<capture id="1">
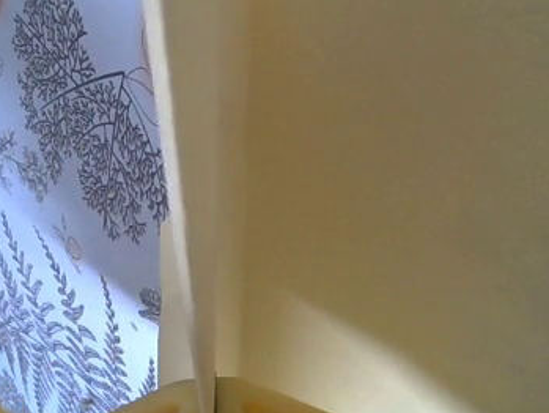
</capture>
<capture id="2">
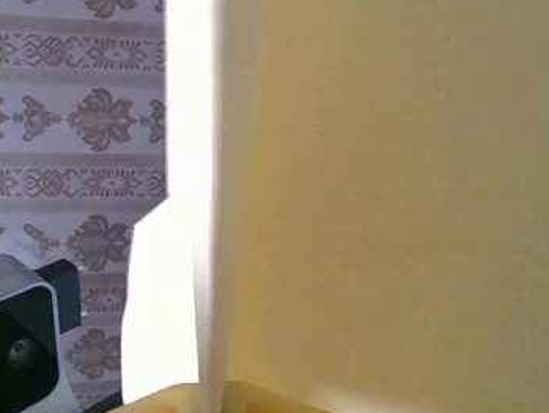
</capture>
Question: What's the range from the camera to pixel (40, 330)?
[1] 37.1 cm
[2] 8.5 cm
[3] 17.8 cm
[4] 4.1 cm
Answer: 3

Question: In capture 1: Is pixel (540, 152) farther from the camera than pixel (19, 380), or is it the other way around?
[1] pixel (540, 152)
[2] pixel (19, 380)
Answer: 2

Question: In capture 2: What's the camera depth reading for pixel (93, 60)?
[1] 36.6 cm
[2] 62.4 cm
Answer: 2

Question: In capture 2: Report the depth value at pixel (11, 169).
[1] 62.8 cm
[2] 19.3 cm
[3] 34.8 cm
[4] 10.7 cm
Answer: 1

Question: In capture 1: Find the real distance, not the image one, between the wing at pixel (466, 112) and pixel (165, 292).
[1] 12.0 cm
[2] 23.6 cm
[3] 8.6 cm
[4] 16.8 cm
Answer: 3

